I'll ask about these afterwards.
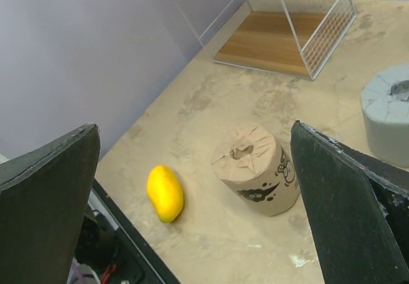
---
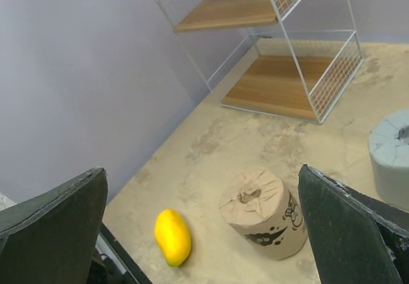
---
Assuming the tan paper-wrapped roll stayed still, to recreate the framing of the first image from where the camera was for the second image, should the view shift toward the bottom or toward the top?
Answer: toward the bottom
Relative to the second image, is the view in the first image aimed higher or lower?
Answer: lower
